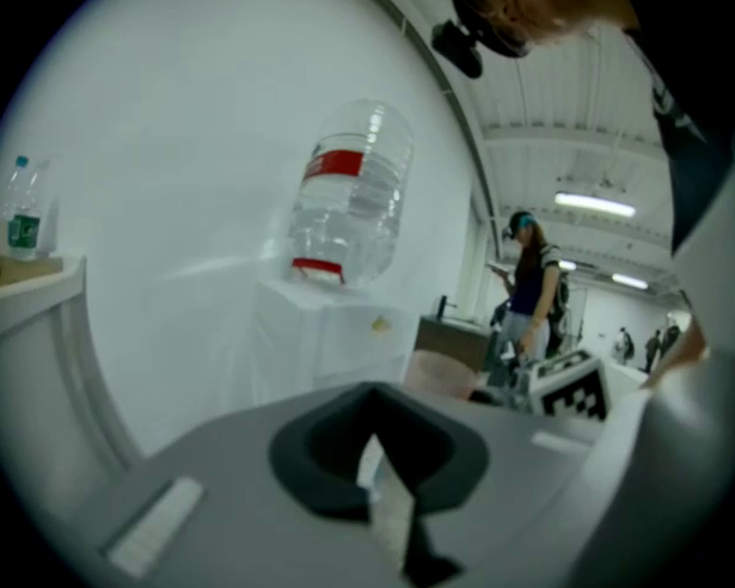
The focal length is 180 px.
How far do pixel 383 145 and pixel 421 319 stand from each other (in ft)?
3.253

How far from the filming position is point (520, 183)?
2.205 meters

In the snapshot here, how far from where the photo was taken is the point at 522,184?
7.219 ft

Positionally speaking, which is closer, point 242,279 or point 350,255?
point 350,255

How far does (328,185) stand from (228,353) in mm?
482

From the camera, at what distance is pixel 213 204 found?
1.074 feet

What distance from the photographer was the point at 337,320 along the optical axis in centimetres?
23.6

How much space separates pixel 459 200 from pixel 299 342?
6.555ft

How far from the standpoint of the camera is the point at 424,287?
4.032 feet

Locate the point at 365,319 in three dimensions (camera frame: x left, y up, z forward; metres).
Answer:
(0.004, -0.039, 0.272)

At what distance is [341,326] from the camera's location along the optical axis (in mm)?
242

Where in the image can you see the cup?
[441,374]

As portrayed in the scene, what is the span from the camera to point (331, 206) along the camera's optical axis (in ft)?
0.943

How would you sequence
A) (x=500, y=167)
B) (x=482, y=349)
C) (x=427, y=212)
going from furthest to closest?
1. (x=500, y=167)
2. (x=427, y=212)
3. (x=482, y=349)

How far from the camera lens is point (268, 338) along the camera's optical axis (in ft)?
0.942

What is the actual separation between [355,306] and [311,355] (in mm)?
89

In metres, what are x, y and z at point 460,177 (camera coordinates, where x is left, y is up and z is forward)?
(-0.973, 1.232, 1.570)

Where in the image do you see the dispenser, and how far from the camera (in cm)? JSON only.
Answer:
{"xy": [329, 335], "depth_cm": 22.9}

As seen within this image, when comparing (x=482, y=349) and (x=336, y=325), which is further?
(x=482, y=349)
